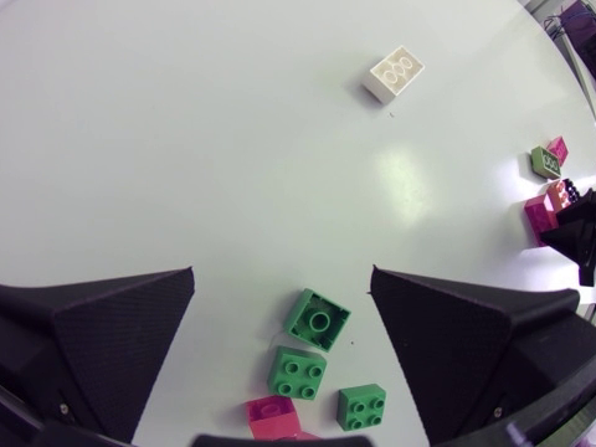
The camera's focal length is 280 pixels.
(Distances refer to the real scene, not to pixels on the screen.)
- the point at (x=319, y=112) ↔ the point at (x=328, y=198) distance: 2.8 inches
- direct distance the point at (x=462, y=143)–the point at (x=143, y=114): 11.7 inches
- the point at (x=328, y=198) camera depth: 8.1 inches
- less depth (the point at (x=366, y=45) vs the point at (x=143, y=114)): the point at (x=143, y=114)
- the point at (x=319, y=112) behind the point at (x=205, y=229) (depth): 1.2 inches
